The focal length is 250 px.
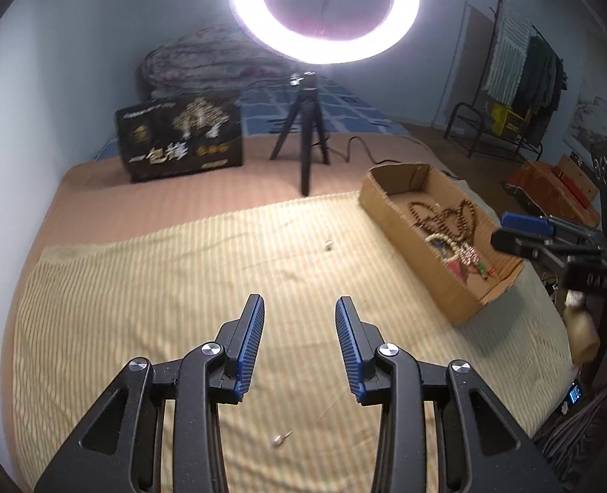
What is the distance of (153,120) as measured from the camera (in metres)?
0.331

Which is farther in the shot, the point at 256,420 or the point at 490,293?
the point at 490,293

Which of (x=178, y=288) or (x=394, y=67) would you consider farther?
(x=394, y=67)

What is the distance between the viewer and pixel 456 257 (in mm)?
327

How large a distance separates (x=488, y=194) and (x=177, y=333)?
1670 mm

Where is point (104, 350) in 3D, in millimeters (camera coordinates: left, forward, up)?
(222, 193, -120)

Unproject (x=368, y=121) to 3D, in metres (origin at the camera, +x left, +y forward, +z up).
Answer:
(-0.225, 0.751, 0.425)

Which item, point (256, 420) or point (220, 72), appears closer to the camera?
point (256, 420)

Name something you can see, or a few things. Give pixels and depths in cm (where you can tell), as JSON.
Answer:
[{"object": "clothes rack", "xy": [519, 82]}, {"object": "cardboard box", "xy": [382, 201], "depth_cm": 32.7}, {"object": "small white earring", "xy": [328, 244], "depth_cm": 33.7}, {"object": "black tripod", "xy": [307, 130], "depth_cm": 37.0}, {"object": "black printed bag", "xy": [181, 140], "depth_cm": 37.4}, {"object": "striped yellow cloth", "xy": [177, 287], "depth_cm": 26.6}]

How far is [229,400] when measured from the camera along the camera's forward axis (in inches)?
2.53

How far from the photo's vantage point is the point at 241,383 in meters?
0.069

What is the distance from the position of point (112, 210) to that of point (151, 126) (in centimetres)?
16.1

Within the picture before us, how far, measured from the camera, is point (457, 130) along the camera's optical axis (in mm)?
1921

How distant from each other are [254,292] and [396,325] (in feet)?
0.552

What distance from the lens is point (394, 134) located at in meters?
0.694

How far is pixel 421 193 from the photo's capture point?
44.2cm

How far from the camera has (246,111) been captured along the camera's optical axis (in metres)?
0.699

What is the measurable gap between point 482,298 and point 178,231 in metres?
0.458
